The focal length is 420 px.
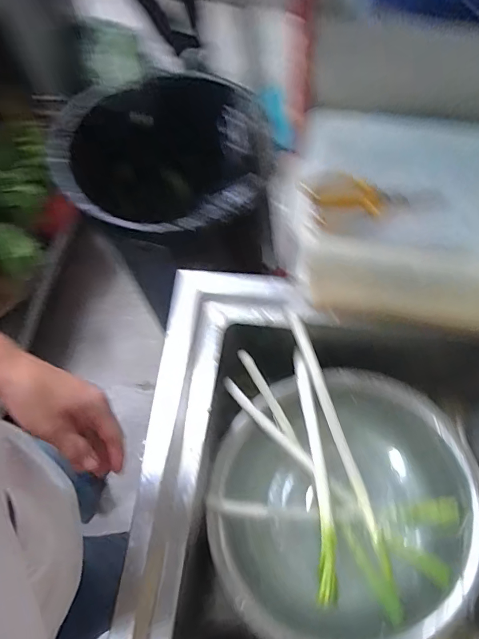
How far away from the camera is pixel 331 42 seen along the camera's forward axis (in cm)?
72.2

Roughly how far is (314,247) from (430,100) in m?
0.420

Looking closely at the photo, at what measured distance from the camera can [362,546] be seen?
64.7 cm

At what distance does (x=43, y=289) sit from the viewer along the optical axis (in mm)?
1412

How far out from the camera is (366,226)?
1.882ft

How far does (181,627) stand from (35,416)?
1.829 feet

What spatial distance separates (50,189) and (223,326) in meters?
0.854

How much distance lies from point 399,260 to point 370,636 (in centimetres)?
57.5

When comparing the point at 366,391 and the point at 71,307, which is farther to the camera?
the point at 71,307

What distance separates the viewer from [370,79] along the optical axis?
774mm

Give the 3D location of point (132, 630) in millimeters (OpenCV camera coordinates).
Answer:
(-138, 407, 503)

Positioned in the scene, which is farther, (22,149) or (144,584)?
(22,149)

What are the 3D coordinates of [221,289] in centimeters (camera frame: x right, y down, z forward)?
(-2.3, -4.2, 74.3)

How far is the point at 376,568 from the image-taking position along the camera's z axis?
620mm

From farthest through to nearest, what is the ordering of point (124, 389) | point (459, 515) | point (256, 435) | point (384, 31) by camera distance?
point (124, 389) > point (256, 435) > point (384, 31) > point (459, 515)

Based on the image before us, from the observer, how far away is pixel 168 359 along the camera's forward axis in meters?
0.724

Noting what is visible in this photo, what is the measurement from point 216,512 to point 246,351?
27.9cm

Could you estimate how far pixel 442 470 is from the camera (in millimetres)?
680

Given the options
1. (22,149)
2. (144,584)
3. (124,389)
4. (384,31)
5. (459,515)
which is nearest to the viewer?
(144,584)

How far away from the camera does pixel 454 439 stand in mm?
711

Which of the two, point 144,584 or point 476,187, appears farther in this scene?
point 476,187

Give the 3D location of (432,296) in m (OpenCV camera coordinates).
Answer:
(0.287, -0.030, 0.592)

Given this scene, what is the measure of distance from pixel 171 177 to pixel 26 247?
46.6cm
